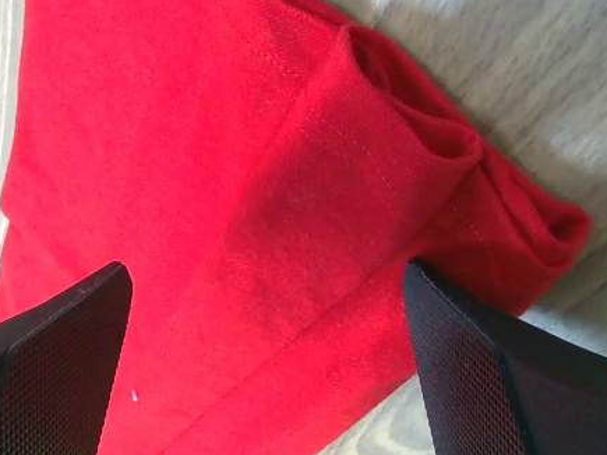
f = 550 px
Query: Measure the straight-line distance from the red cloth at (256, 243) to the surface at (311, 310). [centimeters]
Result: 2.7 centimeters
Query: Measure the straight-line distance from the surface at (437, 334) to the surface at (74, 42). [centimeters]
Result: 15.9 centimeters
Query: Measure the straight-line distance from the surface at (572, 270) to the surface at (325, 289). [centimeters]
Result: 6.7 centimeters
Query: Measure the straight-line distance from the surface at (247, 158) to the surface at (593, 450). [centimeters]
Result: 12.3 centimeters
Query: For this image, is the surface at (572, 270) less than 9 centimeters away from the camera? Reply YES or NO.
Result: NO
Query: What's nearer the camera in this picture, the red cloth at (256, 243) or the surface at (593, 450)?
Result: the surface at (593, 450)
